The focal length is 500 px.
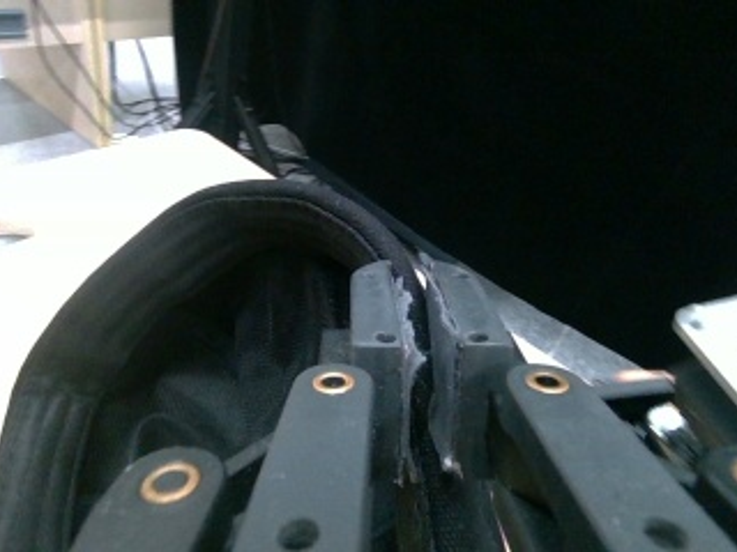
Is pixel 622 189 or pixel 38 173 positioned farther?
pixel 622 189

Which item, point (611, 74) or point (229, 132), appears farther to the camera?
point (229, 132)

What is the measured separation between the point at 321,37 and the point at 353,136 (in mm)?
278

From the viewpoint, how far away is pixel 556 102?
105.8 centimetres

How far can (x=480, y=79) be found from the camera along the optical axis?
44.75 inches

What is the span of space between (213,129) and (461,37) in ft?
2.238

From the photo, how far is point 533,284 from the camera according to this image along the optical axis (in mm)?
1265

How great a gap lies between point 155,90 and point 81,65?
400mm

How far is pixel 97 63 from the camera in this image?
4.304 ft

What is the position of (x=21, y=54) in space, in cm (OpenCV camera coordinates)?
(-103.8, -66.5, 146.1)

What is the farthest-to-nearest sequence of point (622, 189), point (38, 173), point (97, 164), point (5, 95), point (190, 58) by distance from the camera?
point (5, 95), point (190, 58), point (622, 189), point (97, 164), point (38, 173)

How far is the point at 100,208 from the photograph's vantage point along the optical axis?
0.431 m

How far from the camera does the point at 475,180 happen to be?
124.6 centimetres

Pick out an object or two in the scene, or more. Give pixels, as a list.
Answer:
- cap (203, 231)

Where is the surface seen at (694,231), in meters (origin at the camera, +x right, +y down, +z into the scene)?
(0.640, -0.088, 0.991)

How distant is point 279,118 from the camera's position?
1608mm

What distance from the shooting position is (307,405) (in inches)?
2.66

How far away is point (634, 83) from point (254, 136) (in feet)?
2.965
